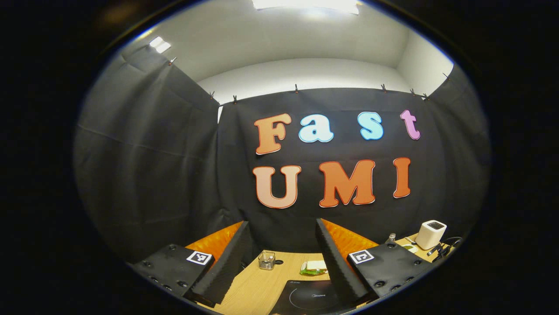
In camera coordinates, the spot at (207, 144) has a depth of 91 centimeters.
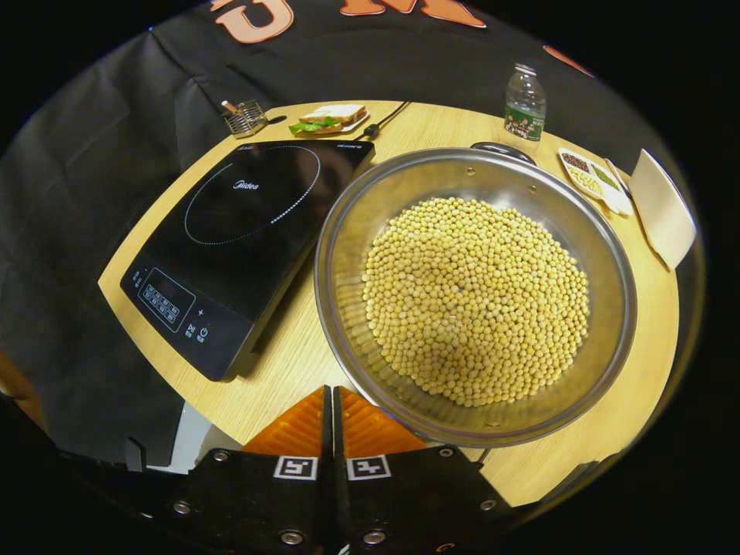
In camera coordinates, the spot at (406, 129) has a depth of 39 centimeters.
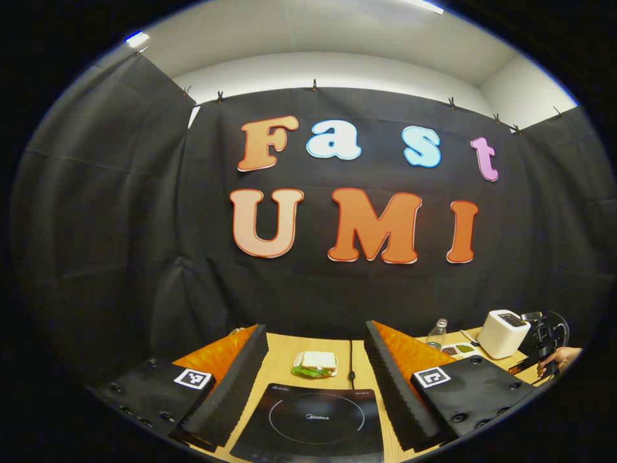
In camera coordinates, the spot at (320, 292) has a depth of 75 centimeters.
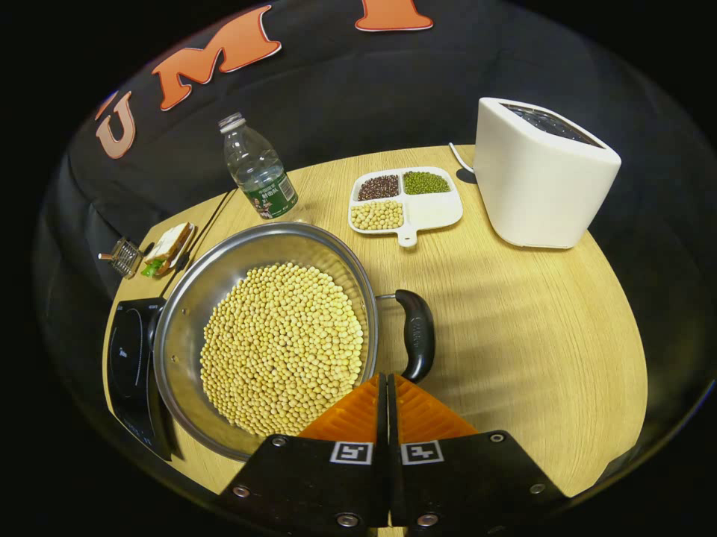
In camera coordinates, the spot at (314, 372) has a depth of 21 centimeters.
